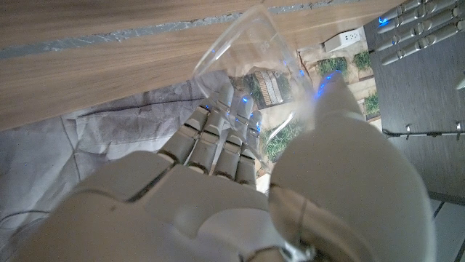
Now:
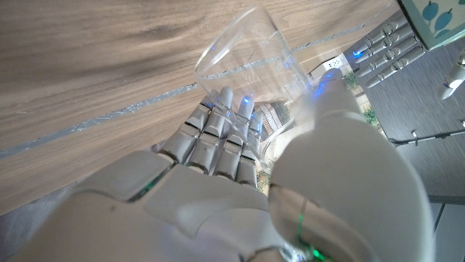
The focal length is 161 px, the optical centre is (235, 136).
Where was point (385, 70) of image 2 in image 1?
[407, 46]
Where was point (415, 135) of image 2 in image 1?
[408, 129]
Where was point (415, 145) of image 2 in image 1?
[405, 139]
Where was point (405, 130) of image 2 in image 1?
[401, 123]
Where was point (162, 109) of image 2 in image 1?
[155, 47]
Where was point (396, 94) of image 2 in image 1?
[403, 85]
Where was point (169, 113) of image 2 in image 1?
[163, 55]
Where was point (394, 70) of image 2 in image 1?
[417, 48]
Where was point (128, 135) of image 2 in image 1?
[116, 72]
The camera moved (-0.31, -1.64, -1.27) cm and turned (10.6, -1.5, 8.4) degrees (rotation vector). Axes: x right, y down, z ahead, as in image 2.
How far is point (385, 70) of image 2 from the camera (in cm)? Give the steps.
Match in image 1: (407, 46)
Lens distortion: small, but non-square pixels can throw off triangulation
Depth by eye ≈ 33.4 cm
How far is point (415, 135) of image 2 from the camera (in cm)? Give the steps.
Match in image 1: (408, 129)
Lens distortion: small
With the camera's turn undone = (408, 129) rotated by (-10.6, 1.5, -8.4) degrees = (416, 133)
Parallax in y = 133 - 135 = -2 px, too small to triangulate
Depth by eye ≈ 162.2 cm
